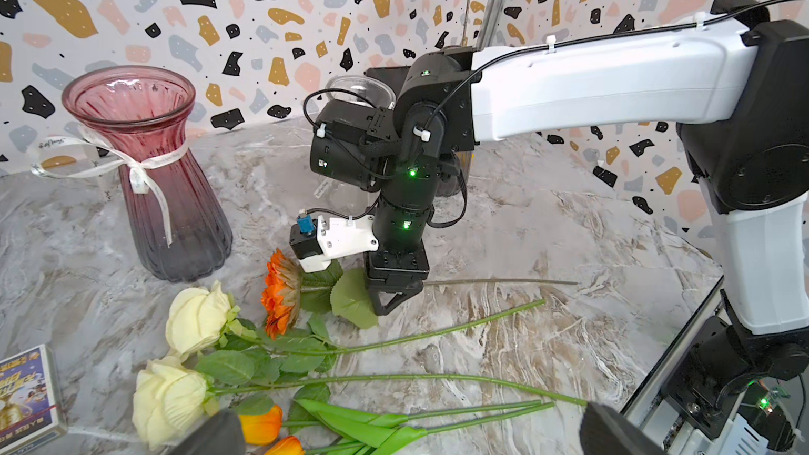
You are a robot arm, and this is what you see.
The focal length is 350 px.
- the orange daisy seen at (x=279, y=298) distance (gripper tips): 29.5 centimeters
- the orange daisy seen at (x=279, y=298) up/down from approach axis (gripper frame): 13.4 centimeters down
